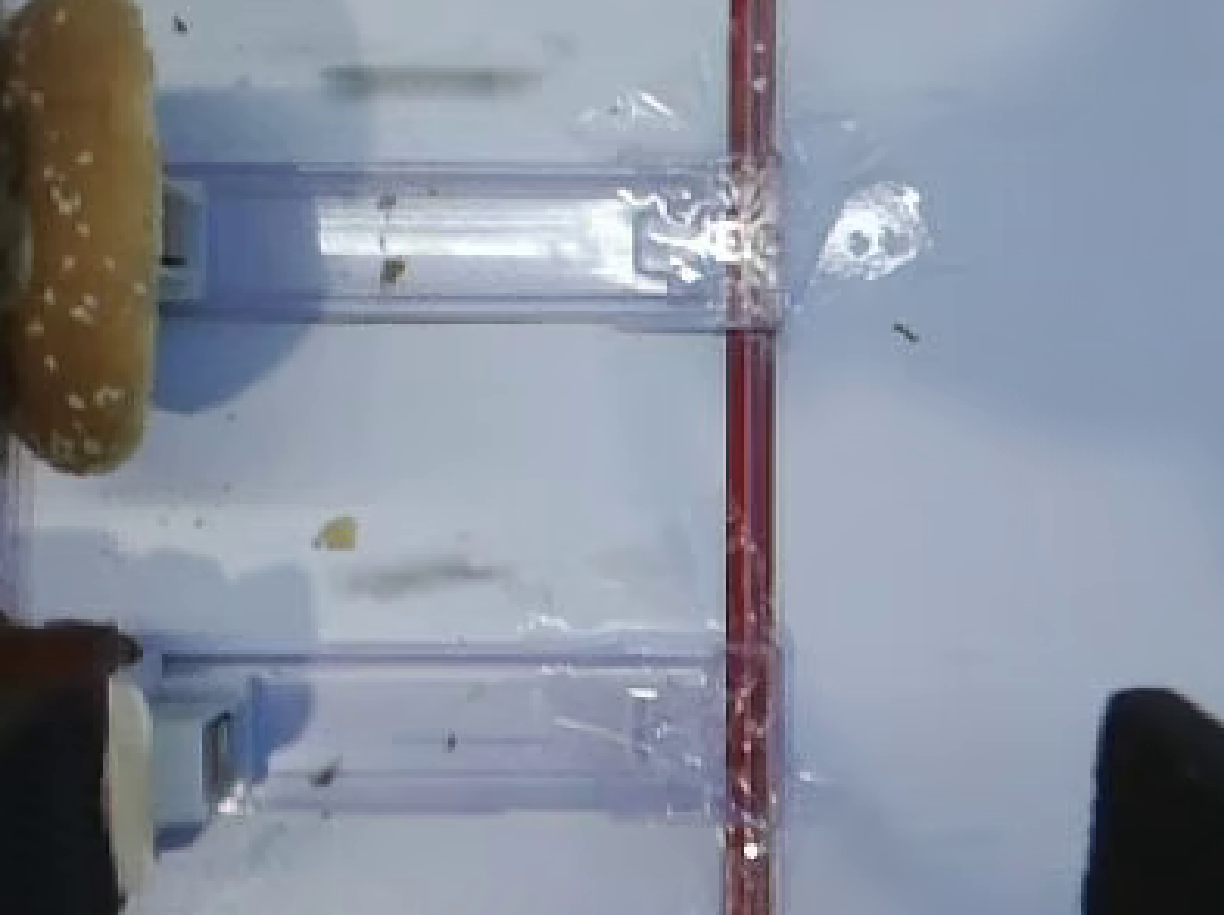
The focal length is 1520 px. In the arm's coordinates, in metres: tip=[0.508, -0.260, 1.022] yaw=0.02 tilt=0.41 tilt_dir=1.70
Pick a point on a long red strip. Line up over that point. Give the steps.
Long red strip: at (749, 365)
Spot straight below the gripper: (639, 562)
Error right in the picture ≈ 0.024 m
Error up in the picture ≈ 0.044 m
Picture right, in the arm's axes = (cos(yaw), sin(yaw)) = (cos(0.02), sin(0.02)) = (1.000, 0.020)
Picture up, in the arm's axes = (-sin(yaw), cos(yaw)) = (-0.020, 1.000)
Move = error right × picture right + error up × picture up = 0.024 × (1.000, 0.020) + 0.044 × (-0.020, 1.000) = (0.023, 0.044) m
New position = tip + move = (0.508, -0.260) + (0.023, 0.044) = (0.531, -0.216) m
Length of the move = √(0.023² + 0.044²) = 0.050 m
Lined up to begin with (within 0.02 m)? 0.050 ≥ 0.02, so no
